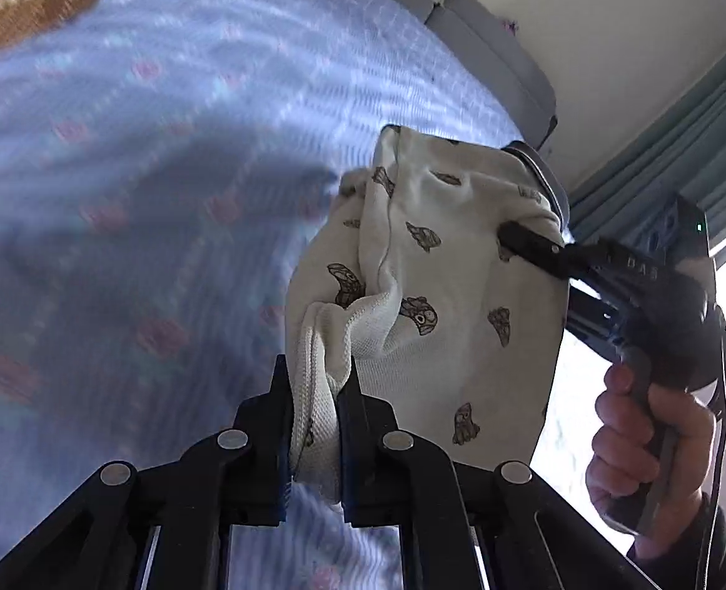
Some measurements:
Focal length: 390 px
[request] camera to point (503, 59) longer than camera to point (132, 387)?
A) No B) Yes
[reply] B)
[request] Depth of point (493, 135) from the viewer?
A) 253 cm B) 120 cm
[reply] B)
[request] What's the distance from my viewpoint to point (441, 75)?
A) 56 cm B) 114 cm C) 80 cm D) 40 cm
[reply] B)
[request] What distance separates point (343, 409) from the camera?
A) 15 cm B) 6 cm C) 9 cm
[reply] C)
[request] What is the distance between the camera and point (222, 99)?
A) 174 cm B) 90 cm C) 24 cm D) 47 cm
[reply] C)
